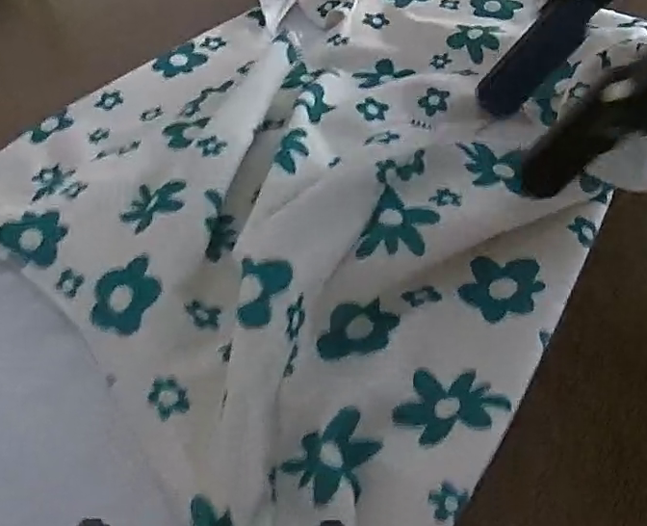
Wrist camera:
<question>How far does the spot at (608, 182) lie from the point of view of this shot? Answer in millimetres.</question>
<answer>From the viewpoint of this photo, the spot at (608, 182) is 265 mm away.</answer>
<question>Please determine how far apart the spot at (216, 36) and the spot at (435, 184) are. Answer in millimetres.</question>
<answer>The distance from the spot at (216, 36) to the spot at (435, 184) is 192 mm.</answer>
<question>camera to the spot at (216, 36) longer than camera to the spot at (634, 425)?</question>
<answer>Yes.</answer>
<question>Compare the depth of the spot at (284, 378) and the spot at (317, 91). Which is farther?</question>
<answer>Checking the spot at (284, 378) against the spot at (317, 91), the farther from the camera turns out to be the spot at (317, 91).</answer>
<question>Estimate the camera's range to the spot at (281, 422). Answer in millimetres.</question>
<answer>The z-distance from the camera to the spot at (281, 422) is 201 mm.</answer>
